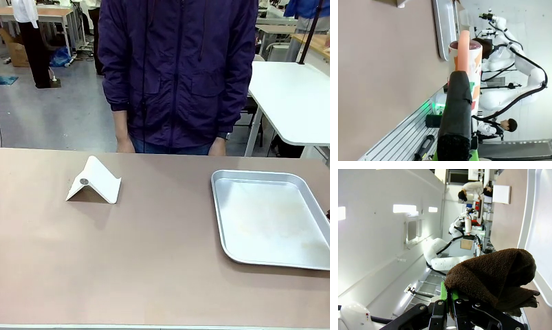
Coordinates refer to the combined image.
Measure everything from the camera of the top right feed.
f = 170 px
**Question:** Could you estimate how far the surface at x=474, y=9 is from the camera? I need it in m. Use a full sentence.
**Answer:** The depth of the surface at x=474, y=9 is 3.75 m.

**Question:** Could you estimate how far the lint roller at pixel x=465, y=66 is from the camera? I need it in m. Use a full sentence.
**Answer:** The depth of the lint roller at pixel x=465, y=66 is 0.18 m.

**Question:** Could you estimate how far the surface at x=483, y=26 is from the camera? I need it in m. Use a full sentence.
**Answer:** The depth of the surface at x=483, y=26 is 3.74 m.

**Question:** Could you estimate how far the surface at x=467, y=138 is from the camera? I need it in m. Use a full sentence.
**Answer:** The depth of the surface at x=467, y=138 is 0.09 m.

